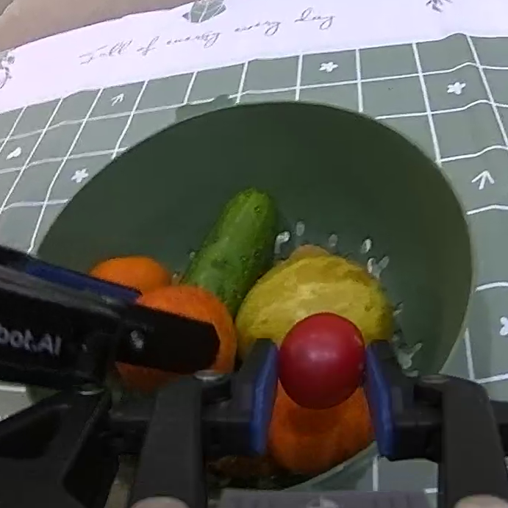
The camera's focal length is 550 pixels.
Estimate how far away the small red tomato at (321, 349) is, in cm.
14.9
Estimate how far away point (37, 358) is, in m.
0.104
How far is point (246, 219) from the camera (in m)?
0.275
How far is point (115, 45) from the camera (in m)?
0.537
